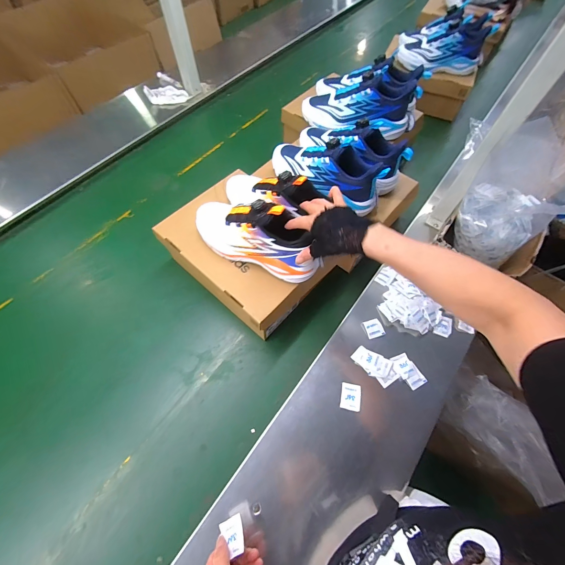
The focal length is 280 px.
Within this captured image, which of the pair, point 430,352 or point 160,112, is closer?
point 430,352

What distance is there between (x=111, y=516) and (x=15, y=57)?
7.913ft

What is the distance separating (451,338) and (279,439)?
395mm

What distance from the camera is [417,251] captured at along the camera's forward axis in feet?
1.152

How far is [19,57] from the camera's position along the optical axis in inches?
64.51

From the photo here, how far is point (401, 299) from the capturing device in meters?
0.597

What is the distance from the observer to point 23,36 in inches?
63.62

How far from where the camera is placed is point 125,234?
2.404ft

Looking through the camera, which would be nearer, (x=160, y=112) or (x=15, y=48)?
(x=160, y=112)

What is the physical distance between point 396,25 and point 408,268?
58.44 inches

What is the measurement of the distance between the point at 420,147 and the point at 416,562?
3.480 ft

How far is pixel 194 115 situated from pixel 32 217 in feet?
1.863

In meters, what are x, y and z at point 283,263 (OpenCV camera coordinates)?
(0.001, -0.034, 0.496)

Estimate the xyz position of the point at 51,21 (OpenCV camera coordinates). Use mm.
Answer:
(-1376, -1556, 1667)

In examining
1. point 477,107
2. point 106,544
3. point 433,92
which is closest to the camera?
point 106,544

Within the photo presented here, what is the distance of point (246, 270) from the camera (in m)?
0.543

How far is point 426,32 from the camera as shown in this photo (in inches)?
34.61

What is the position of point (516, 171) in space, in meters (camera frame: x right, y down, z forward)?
(0.689, -0.325, 0.822)

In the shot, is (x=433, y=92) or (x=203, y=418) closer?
(x=203, y=418)

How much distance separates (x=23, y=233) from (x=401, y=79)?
105.2 centimetres

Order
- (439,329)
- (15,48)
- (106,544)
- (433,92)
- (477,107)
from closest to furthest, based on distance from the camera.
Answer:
1. (106,544)
2. (439,329)
3. (433,92)
4. (477,107)
5. (15,48)

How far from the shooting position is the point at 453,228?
61.2 cm

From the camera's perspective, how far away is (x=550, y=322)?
261 mm
